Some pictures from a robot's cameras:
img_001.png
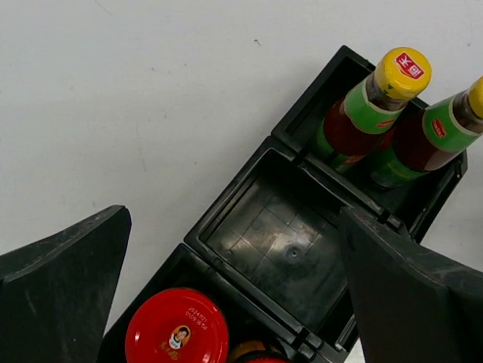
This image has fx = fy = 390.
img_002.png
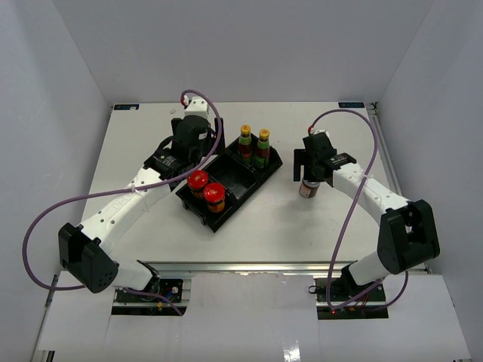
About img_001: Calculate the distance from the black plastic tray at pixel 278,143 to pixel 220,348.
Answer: 175 mm
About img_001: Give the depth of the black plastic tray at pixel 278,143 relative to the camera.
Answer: 341 mm
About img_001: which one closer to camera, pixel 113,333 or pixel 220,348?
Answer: pixel 220,348
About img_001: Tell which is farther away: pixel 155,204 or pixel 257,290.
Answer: pixel 155,204
